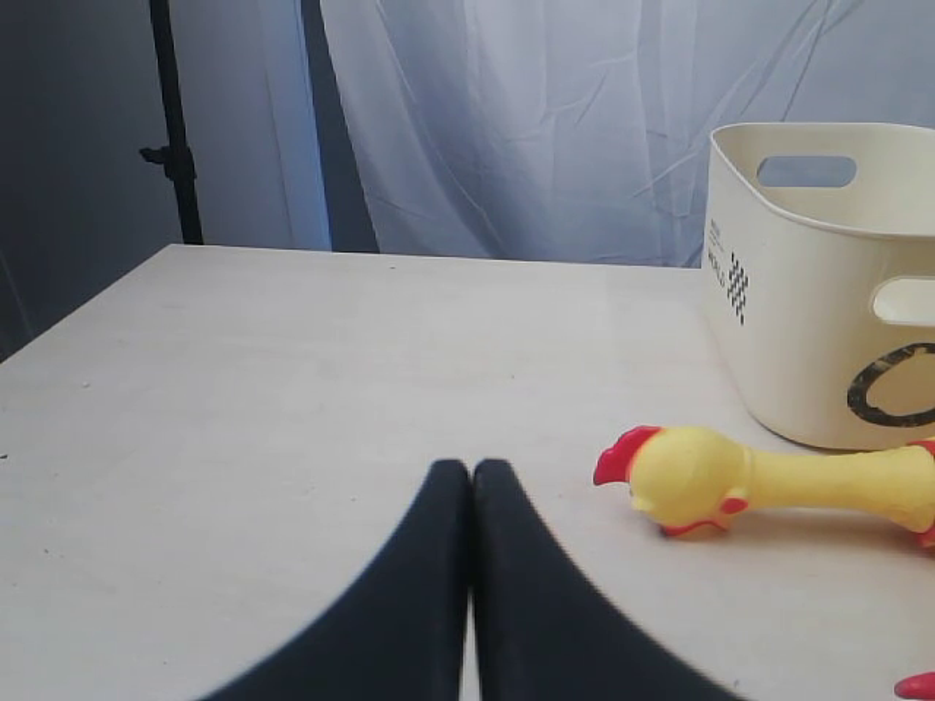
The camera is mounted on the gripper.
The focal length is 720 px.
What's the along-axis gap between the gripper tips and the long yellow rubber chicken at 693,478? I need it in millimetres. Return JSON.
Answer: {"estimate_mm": 200}
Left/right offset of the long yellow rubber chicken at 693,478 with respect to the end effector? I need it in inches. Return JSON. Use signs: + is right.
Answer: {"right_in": 4.3}
